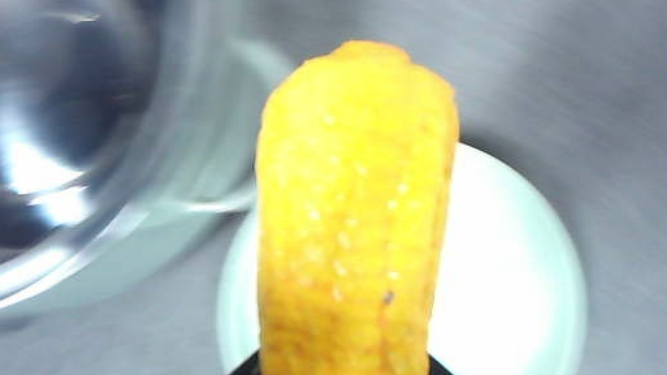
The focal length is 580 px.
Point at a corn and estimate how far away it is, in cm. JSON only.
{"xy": [355, 289], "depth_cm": 9.2}
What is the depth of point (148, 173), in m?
0.227
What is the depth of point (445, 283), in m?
0.353
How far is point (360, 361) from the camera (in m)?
0.093
